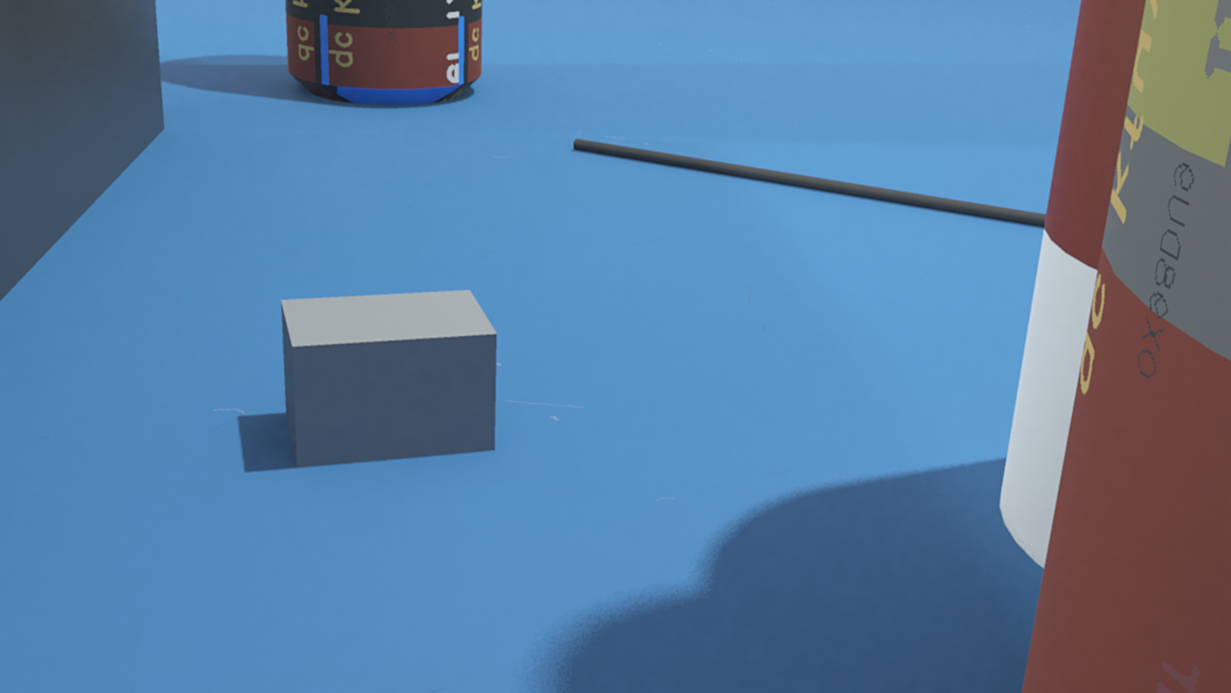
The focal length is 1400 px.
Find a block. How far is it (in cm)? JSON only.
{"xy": [388, 376], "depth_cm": 19.4}
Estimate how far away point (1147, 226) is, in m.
0.095
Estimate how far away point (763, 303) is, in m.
0.270
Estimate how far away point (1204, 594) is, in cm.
8.9
